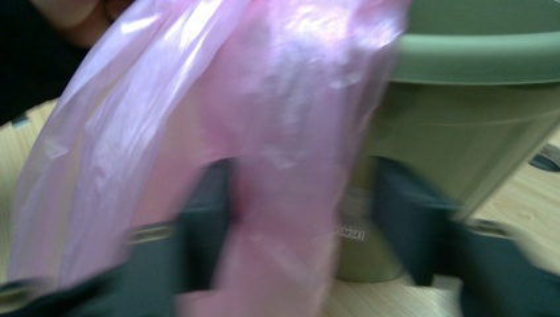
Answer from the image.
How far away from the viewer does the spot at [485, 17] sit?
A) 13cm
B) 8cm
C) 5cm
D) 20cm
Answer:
D)
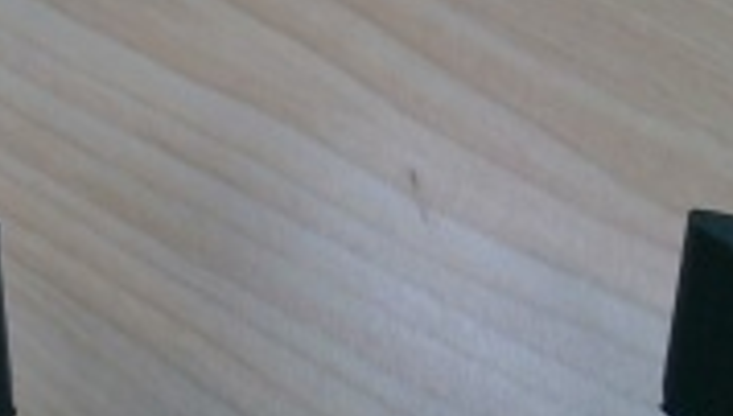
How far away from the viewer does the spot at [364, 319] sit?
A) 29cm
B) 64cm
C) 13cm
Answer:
C)
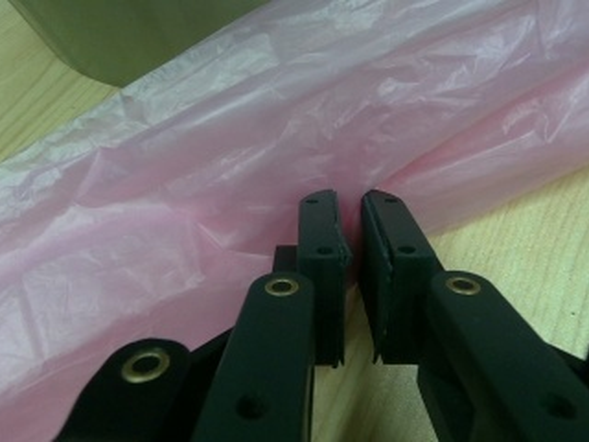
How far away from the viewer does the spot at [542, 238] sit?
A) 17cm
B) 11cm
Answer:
B)
